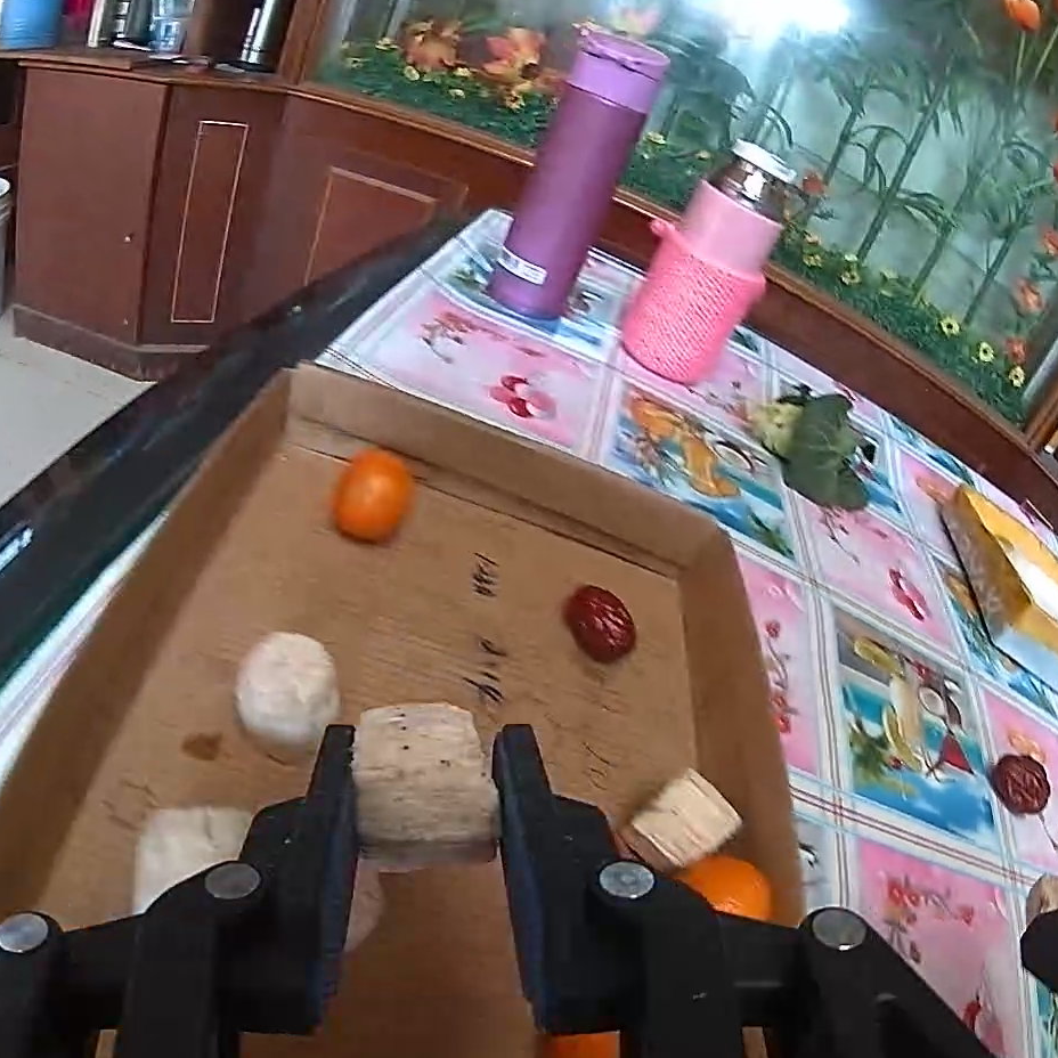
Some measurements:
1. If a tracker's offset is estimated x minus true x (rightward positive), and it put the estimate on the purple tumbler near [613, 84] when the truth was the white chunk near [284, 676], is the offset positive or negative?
positive
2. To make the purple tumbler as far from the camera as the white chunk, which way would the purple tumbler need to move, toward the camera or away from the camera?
toward the camera
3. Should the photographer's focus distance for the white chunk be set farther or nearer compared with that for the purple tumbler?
nearer
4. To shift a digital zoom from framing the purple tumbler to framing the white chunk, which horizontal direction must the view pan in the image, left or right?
left
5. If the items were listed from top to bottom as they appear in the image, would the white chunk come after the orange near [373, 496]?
yes
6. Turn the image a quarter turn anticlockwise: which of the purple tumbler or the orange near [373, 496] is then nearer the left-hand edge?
the purple tumbler
